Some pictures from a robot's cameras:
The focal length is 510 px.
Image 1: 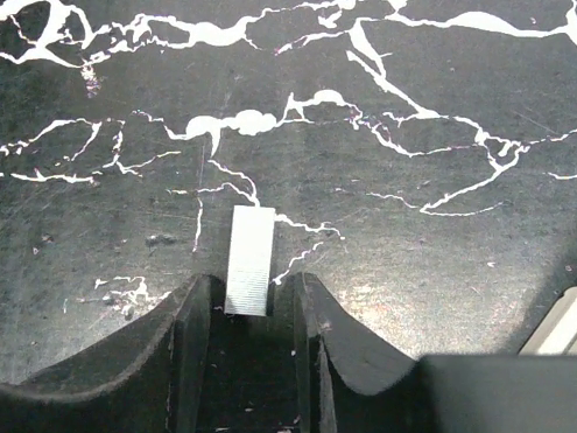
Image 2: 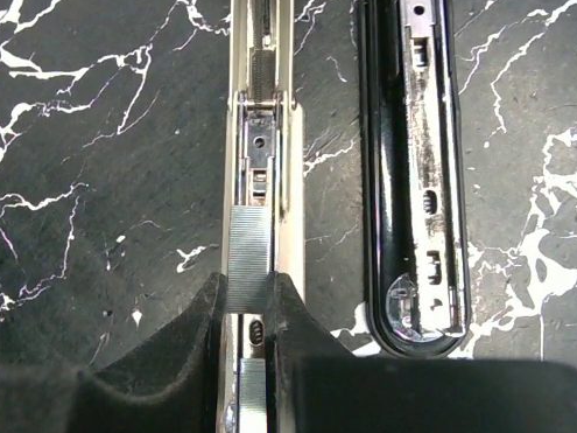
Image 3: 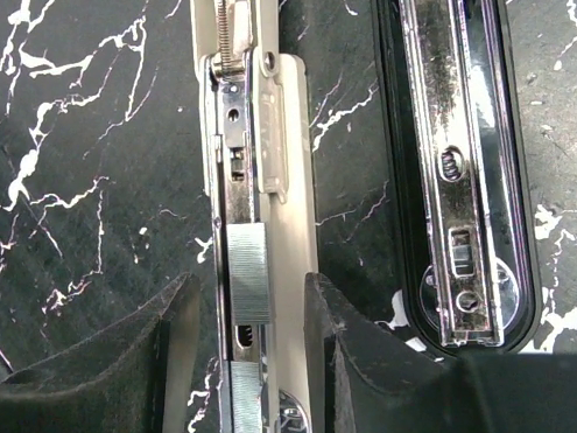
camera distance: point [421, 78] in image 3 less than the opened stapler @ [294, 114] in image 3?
yes
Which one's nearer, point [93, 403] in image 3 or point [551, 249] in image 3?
point [93, 403] in image 3
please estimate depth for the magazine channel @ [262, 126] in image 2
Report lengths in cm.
19.0 cm
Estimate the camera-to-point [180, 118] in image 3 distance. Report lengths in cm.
19.9 cm
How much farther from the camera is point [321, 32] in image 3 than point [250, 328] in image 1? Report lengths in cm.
2.4 cm
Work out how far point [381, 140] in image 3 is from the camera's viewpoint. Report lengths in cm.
17.0 cm
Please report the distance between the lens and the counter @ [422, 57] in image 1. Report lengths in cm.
17.1 cm
